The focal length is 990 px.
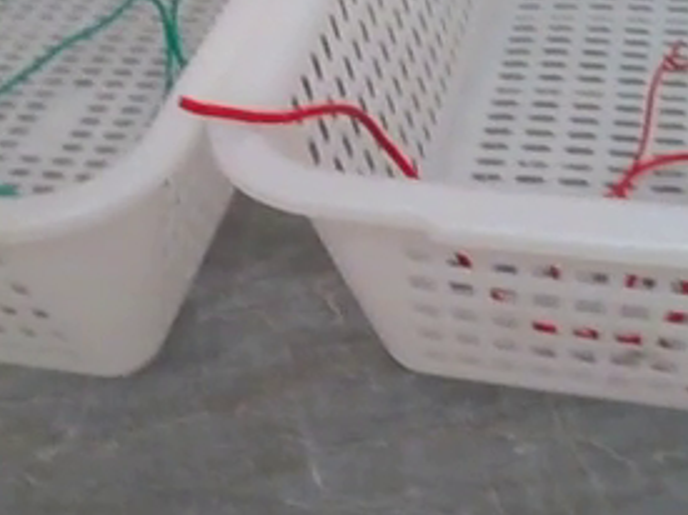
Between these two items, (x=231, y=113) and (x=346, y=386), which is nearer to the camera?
(x=231, y=113)

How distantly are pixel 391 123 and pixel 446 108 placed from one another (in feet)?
0.198

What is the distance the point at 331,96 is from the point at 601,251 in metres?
0.115

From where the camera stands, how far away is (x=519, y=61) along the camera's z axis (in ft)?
1.403

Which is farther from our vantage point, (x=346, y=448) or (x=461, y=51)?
(x=461, y=51)

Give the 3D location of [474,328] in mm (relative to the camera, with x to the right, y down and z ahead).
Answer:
(35, 19, 267)

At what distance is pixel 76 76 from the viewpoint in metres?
0.457

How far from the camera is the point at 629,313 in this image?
0.796 feet

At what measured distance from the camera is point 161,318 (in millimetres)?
312

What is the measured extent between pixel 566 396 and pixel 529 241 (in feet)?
0.371

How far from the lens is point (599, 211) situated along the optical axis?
20.5 cm

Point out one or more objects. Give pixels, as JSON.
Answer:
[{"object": "green cable", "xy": [81, 36]}]

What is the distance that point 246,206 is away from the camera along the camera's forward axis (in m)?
0.383

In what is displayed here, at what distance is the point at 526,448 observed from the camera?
0.951ft

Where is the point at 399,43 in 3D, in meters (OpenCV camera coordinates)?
(0.018, -0.074, 0.348)

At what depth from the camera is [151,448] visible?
30.1 centimetres

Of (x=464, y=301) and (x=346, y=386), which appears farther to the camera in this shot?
(x=346, y=386)

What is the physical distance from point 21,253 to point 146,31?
0.255 m
